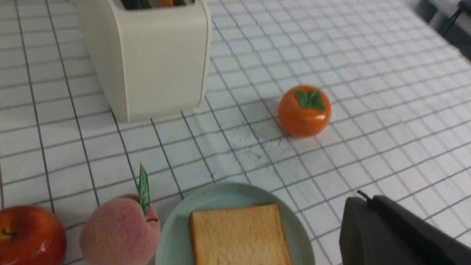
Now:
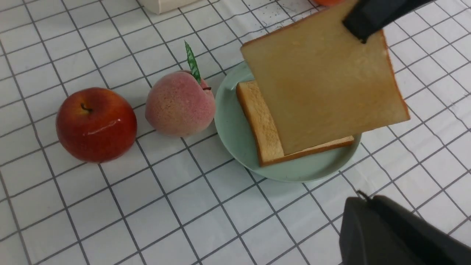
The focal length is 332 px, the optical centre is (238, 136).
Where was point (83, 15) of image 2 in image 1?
[49, 110]
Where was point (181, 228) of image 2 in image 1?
out of view
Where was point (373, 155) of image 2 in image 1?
out of view
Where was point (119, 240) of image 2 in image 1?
out of view
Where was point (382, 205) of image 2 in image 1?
on the gripper
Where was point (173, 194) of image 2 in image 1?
out of view
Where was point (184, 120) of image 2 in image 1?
[118, 258]
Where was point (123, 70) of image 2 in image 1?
[74, 177]
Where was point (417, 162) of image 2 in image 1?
out of view
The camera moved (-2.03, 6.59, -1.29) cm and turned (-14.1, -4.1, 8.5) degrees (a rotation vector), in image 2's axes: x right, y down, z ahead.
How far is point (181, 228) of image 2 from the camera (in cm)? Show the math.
Match in image 1: out of view, so can't triangulate
Estimated depth ≈ 36.2 cm
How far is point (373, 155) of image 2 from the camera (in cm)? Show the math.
Match in image 1: out of view, so can't triangulate
Estimated depth ≈ 43.4 cm
